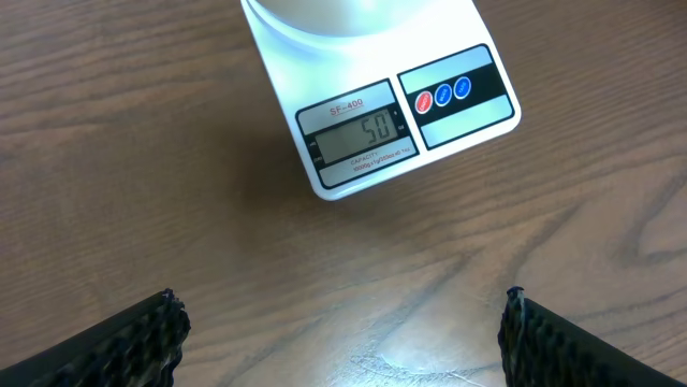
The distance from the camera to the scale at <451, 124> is 0.234 m.
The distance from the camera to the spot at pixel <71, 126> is 0.235 m.
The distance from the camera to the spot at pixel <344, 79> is 0.229 m.
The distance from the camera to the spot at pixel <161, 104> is 0.241 m.
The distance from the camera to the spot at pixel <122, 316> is 0.077 m.
